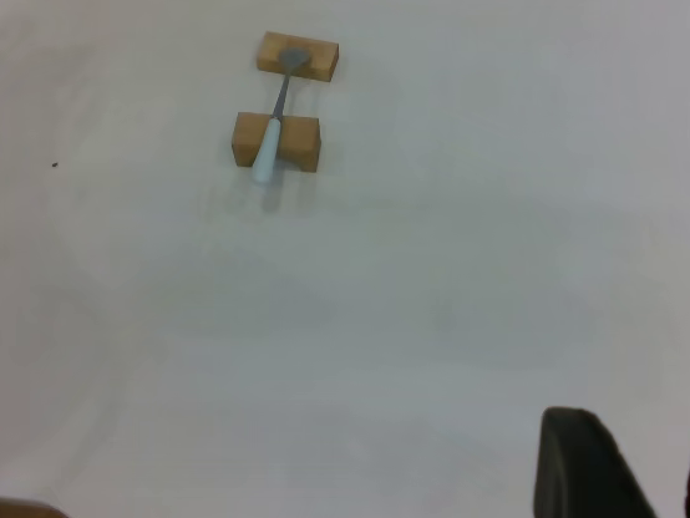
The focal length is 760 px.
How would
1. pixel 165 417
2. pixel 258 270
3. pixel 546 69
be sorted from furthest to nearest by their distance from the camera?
pixel 546 69, pixel 258 270, pixel 165 417

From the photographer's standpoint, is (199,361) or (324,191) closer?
(199,361)

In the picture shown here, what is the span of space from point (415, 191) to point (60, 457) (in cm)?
30.1

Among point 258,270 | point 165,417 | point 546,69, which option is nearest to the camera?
point 165,417

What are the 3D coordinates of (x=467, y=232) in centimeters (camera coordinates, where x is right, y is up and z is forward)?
(8.8, 1.9, 54.6)

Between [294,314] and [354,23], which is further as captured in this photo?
[354,23]

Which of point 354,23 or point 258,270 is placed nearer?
point 258,270

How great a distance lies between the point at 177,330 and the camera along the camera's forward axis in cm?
51.0

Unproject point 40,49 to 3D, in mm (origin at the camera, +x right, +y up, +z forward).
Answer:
(-254, 176, 636)

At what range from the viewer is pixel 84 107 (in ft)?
1.985

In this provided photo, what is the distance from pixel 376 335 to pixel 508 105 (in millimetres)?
226

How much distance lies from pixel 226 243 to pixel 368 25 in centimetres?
24.0

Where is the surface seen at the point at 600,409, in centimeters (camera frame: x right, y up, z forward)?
(16.1, -9.5, 48.2)

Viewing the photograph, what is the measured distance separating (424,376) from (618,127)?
0.259 meters

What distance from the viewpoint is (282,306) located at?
1.700 feet

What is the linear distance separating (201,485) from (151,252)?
0.558 feet

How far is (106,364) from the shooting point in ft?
1.638

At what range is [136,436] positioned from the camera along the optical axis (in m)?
0.476

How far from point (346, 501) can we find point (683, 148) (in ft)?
1.197

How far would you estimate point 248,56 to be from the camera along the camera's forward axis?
0.631 m

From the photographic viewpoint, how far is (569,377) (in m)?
0.492

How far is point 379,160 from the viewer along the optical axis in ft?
1.897

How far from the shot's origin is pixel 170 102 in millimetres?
607
